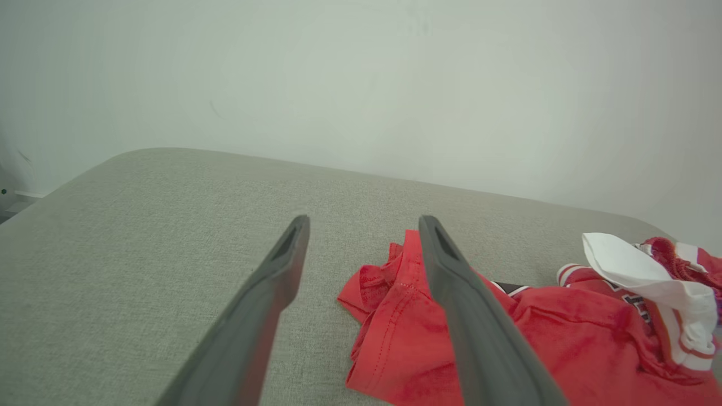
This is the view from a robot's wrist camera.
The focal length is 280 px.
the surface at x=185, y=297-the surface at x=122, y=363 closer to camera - the surface at x=122, y=363
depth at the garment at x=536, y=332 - 0.19 meters
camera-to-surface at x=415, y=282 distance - 0.19 meters
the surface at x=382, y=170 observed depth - 0.63 meters
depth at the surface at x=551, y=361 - 0.18 meters
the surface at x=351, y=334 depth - 0.20 meters
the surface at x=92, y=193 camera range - 0.30 meters
